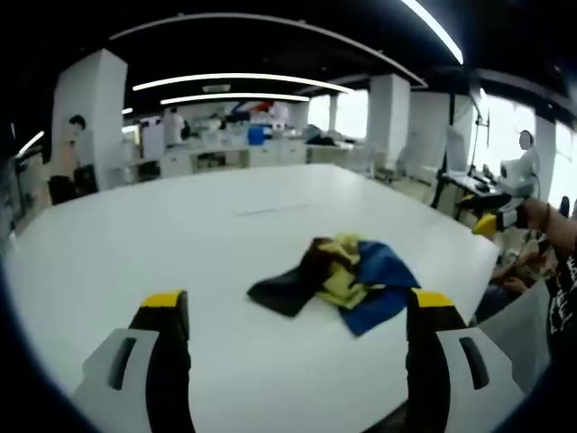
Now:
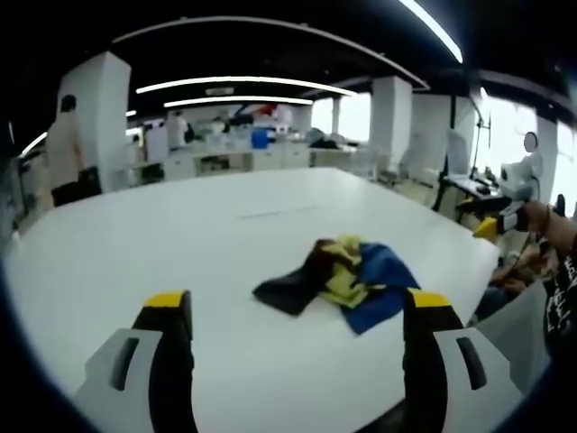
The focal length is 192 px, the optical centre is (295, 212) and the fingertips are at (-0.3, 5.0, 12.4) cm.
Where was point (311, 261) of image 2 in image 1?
[307, 260]
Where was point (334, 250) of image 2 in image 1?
[332, 249]
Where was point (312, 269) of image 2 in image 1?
[309, 268]
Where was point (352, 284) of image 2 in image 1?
[350, 284]
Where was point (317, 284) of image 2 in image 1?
[314, 284]
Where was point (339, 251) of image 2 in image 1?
[337, 250]
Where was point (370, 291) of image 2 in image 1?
[368, 292]
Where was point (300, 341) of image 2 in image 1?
[297, 343]
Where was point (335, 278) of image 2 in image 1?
[333, 278]
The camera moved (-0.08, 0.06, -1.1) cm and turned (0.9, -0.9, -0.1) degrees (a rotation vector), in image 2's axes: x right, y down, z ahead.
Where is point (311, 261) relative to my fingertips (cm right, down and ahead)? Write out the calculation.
In image 1: (307, 260)
Lens distortion: small
Corrected for the turn = (307, 260) rotated by (-0.9, 0.9, 0.1) degrees = (310, 263)
Parallax in y = 263 - 261 = 2 px, too small to triangulate
Depth ≈ 31.4 cm
Right of the camera ≈ 2.7 cm
Down from the camera ≈ 8.2 cm
From the fingertips = (right, down, depth) - fingertips = (2.7, 8.2, 31.4) - (-0.3, 5.0, 12.4) = (3.0, 3.2, 19.0) cm
Between the fingers? no
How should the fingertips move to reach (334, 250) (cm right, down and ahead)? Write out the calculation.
In image 1: (332, 249)
Lens distortion: small
Corrected for the turn = (332, 249) rotated by (-0.9, 0.9, 0.1) degrees = (335, 252)
Parallax in y = 252 - 250 = 2 px, too small to triangulate
Depth ≈ 28.8 cm
Right of the camera ≈ 6.1 cm
Down from the camera ≈ 5.9 cm
From the fingertips = (right, down, depth) - fingertips = (6.1, 5.9, 28.8) - (-0.3, 5.0, 12.4) = (6.4, 0.9, 16.4) cm
Between the fingers? no
